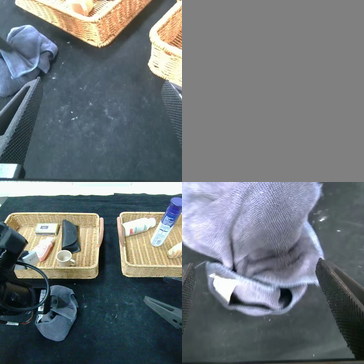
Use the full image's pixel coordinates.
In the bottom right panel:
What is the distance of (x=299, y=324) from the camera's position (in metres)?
0.262

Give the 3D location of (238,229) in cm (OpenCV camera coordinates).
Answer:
(-2.5, -3.1, 11.4)

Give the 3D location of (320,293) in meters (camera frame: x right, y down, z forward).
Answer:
(0.065, 0.028, 0.247)

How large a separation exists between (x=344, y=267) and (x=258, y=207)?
173mm

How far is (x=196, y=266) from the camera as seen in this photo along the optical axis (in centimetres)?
17.0

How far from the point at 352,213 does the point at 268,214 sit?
0.451 feet

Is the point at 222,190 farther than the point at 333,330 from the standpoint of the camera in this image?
No

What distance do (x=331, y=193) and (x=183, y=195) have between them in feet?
0.495

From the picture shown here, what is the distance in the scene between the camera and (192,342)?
21.2 cm

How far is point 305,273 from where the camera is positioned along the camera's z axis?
145 mm

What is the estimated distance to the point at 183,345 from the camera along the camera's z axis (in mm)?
209

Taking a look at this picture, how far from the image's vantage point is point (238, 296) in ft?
0.480

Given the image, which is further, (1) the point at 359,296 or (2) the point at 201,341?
(2) the point at 201,341

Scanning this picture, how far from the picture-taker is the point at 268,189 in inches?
4.08

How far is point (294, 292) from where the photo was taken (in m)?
0.143

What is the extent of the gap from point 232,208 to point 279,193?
0.106ft
